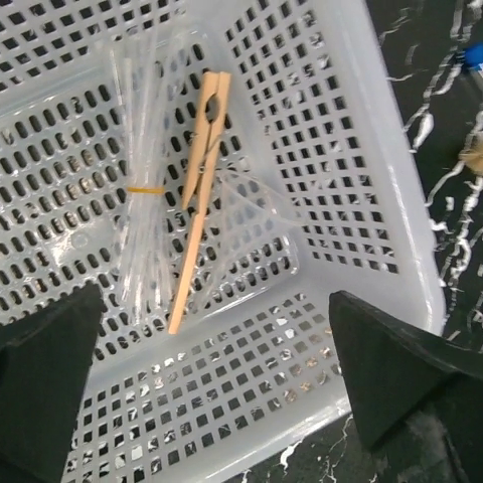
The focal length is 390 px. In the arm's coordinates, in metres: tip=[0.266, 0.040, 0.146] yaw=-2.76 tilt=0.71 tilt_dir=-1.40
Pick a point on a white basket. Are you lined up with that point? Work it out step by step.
White basket: pixel (11, 195)
Going straight down, the gripper lands at: (187, 241)
Error right in the picture ≈ -0.113 m
Error up in the picture ≈ 0.030 m
Picture right, in the arm's axes = (cos(yaw), sin(yaw)) = (cos(-2.76), sin(-2.76)) = (-0.928, -0.372)
Picture up, in the arm's axes = (-sin(yaw), cos(yaw)) = (0.372, -0.928)
Move = error right * picture right + error up * picture up = -0.113 * (-0.928, -0.372) + 0.030 * (0.372, -0.928) = (0.116, 0.014) m
Target = tip + move = (0.266, 0.040) + (0.116, 0.014) = (0.382, 0.054) m
Distance to move = sqrt(0.116^2 + 0.014^2) = 0.117 m
Lined up (within 0.02 m)? 0.117 >= 0.02, so no
